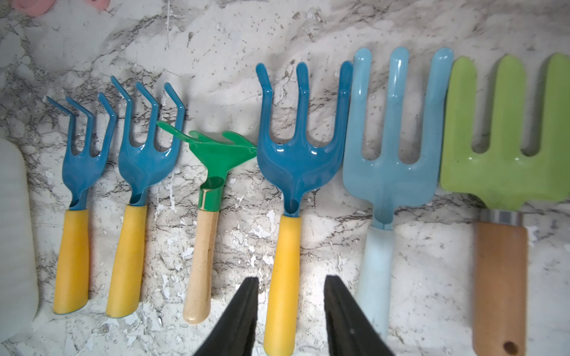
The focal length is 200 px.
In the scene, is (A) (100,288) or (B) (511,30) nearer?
(B) (511,30)

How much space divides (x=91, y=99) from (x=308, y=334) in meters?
0.304

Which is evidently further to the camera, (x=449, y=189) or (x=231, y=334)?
(x=449, y=189)

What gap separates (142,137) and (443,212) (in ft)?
0.881

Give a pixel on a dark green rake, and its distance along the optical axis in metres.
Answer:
[213,154], 0.176 metres

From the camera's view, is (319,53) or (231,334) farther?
(319,53)

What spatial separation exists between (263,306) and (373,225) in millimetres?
115

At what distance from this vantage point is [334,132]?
15.6 cm

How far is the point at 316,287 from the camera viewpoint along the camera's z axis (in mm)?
166

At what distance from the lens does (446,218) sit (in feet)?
0.470

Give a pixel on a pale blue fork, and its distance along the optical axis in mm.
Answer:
[388, 173], 144 mm

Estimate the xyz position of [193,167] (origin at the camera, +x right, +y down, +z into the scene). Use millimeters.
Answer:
(-88, -8, 192)

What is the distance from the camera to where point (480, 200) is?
0.139m

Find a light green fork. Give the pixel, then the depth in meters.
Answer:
(506,173), 0.129 meters

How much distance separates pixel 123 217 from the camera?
206mm

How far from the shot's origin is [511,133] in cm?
12.8

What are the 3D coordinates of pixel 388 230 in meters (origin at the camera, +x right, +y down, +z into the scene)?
(0.073, 0.035, 0.140)

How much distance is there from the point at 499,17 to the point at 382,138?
10.4 centimetres

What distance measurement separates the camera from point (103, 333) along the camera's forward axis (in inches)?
8.45

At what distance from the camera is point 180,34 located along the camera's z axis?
18.7 cm
